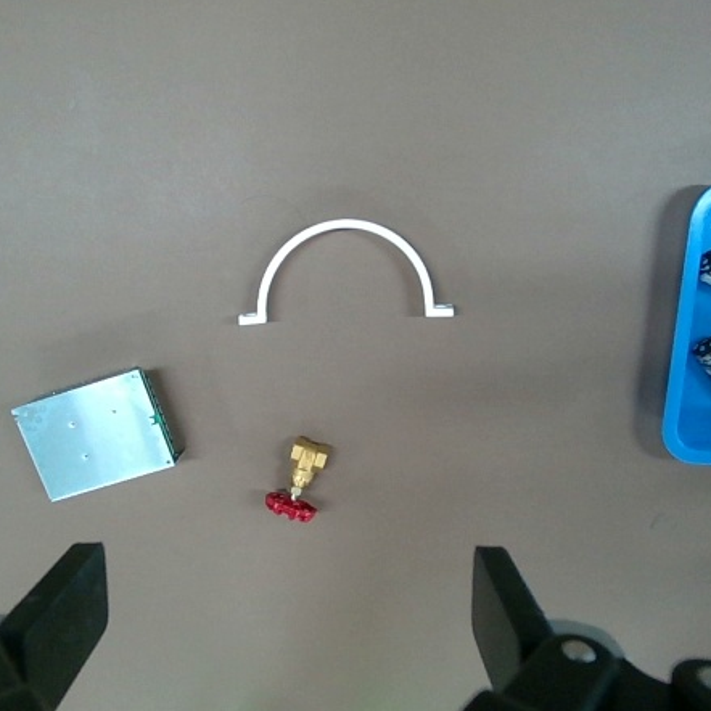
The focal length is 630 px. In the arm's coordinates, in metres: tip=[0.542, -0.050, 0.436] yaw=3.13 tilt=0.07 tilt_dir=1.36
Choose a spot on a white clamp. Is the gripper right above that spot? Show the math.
White clamp: at (431, 309)
Going straight down, the gripper lands at: (324, 338)
Gap right in the picture ≈ 0.100 m
Gap up in the picture ≈ 0.029 m
Picture right, in the arm's axes = (cos(yaw), sin(yaw)) = (cos(3.13), sin(3.13)) = (-1.000, 0.012)
Picture up, in the arm's axes = (-sin(yaw), cos(yaw)) = (-0.012, -1.000)
Move = gap right × picture right + gap up × picture up = 0.100 × (-1.000, 0.012) + 0.029 × (-0.012, -1.000) = (-0.100, -0.028) m
New position = tip + move = (0.542, -0.050) + (-0.100, -0.028) = (0.442, -0.078) m
Length of the move = √((-0.100)² + (-0.028)²) = 0.104 m
Lined up (within 0.02 m)? 0.104 ≥ 0.02, so no
